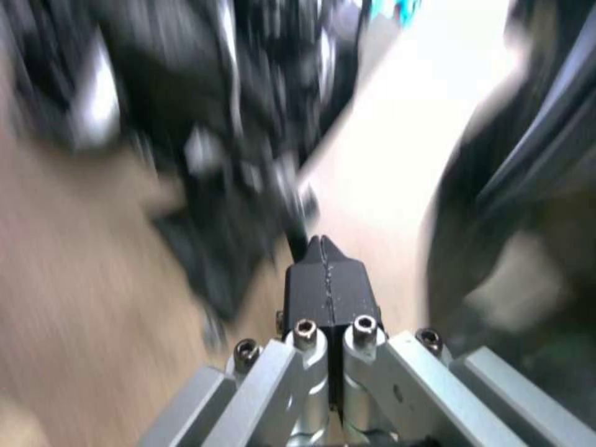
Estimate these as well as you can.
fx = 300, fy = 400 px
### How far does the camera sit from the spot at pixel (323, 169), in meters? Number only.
0.724

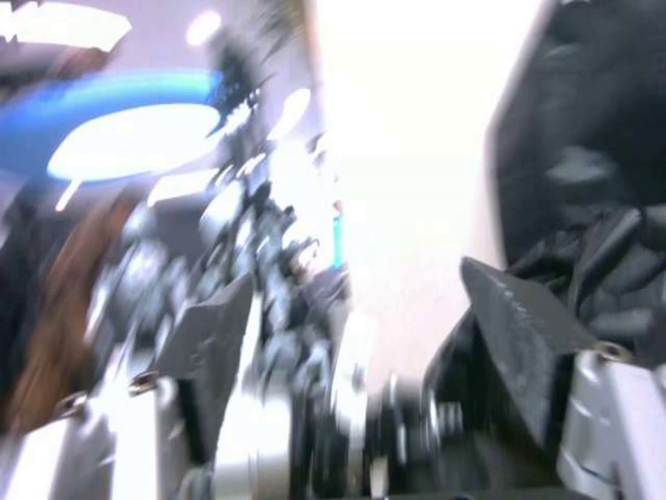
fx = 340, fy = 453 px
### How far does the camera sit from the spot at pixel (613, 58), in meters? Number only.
0.351

